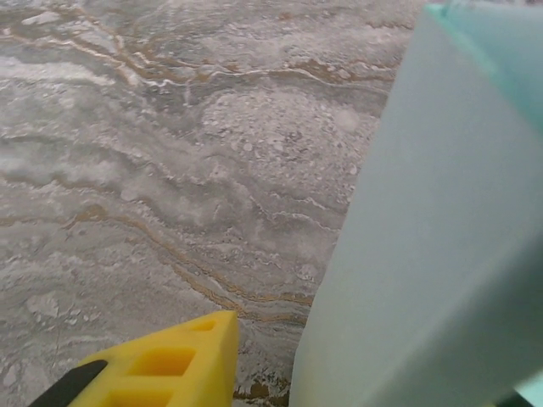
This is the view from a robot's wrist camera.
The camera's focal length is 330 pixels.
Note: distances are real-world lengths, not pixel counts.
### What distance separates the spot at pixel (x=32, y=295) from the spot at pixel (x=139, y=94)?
0.091 m

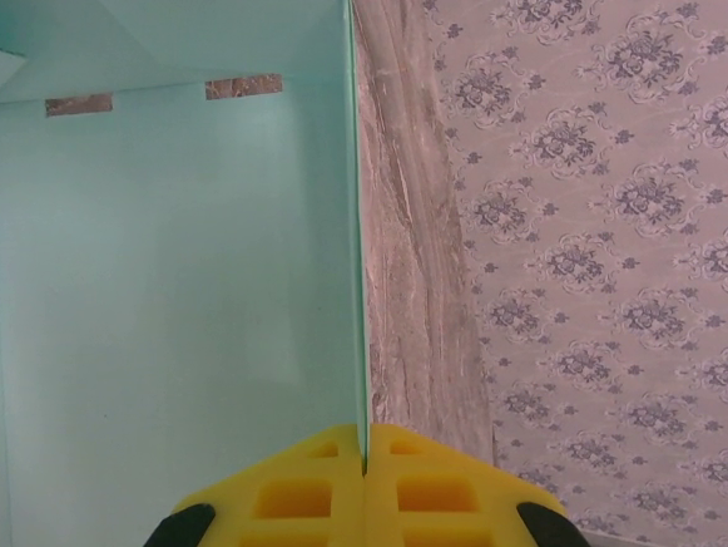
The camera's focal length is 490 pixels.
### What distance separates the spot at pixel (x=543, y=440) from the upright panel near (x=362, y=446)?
0.564 m

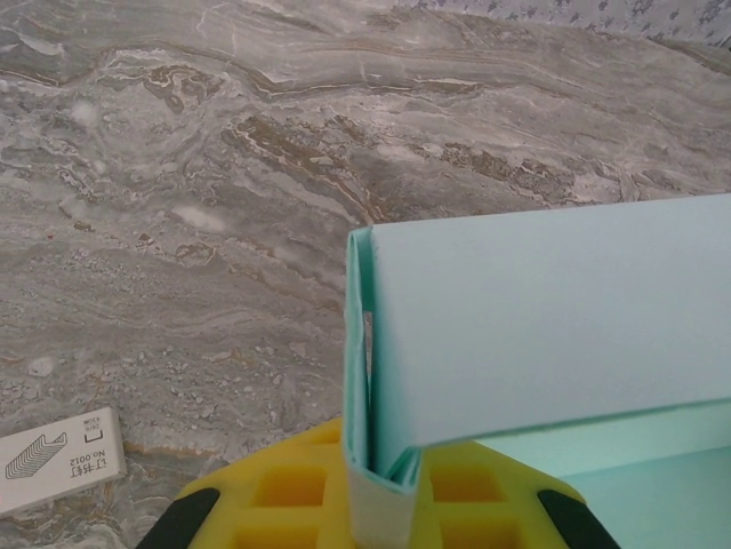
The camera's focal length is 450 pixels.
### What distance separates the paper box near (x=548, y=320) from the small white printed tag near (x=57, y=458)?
0.215 m

